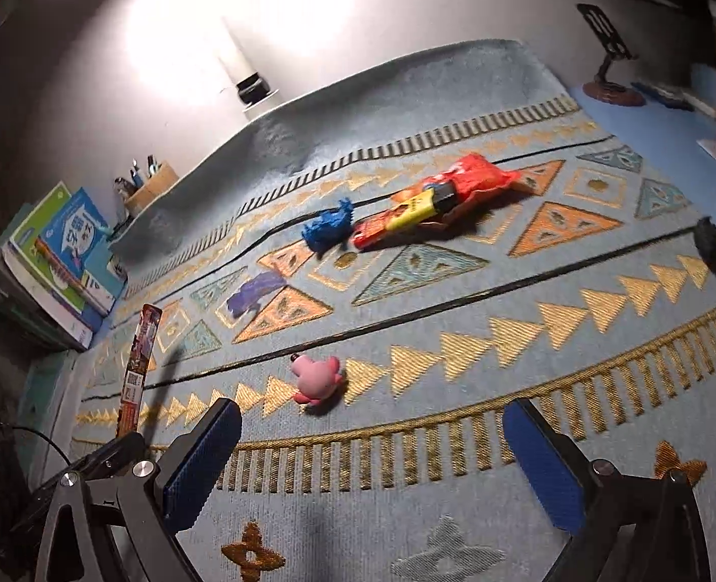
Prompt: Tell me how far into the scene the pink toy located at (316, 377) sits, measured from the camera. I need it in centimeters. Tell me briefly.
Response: It's roughly 15.3 cm from the lens.

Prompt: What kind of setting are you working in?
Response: You are working indoors at a table covered with a patterned cloth, next to a wall.

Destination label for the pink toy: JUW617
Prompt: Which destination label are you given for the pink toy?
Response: The destination label for the pink toy is JUW617.

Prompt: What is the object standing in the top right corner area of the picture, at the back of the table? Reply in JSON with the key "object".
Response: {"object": "black stand with a round base"}

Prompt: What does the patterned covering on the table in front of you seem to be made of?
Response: Woven fabric

